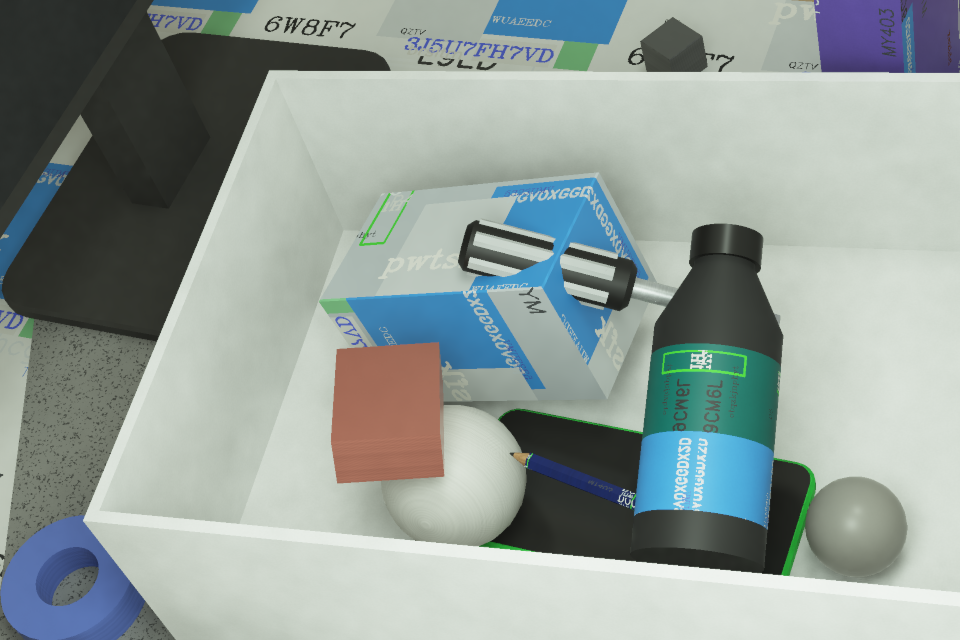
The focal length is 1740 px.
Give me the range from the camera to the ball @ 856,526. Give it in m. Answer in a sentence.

The ball @ 856,526 has a depth from the camera of 0.726 m.

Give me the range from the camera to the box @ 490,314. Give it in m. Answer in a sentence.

The box @ 490,314 has a depth from the camera of 0.779 m.

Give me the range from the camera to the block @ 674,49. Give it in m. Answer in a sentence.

The block @ 674,49 has a depth from the camera of 0.950 m.

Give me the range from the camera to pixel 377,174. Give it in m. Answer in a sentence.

Pixel 377,174 has a depth from the camera of 0.906 m.

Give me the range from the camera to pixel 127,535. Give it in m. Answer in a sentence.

Pixel 127,535 has a depth from the camera of 0.724 m.

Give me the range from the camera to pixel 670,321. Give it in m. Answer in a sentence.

Pixel 670,321 has a depth from the camera of 0.707 m.

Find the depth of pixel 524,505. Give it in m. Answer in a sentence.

Seen from the camera, pixel 524,505 lies at a depth of 0.807 m.

